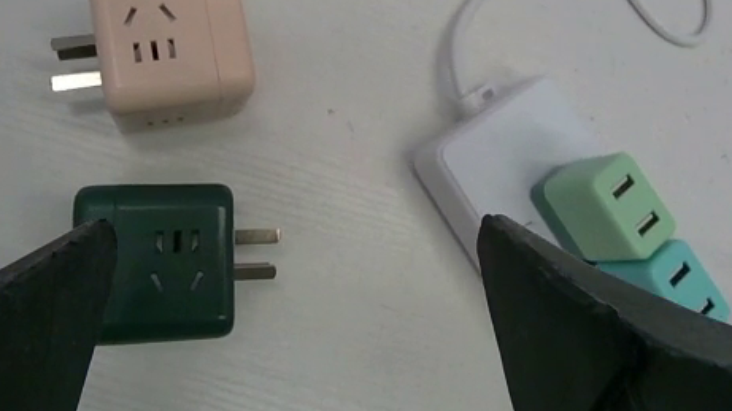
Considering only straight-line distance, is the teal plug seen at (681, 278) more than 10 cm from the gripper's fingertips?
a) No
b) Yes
b
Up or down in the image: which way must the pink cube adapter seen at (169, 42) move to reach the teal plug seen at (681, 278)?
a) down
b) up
a
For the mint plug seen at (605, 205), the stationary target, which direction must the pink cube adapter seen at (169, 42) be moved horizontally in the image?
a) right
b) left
a
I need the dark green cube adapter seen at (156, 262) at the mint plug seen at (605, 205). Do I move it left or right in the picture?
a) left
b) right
b
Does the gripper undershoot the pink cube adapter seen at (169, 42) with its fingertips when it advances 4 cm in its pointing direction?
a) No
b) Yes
b
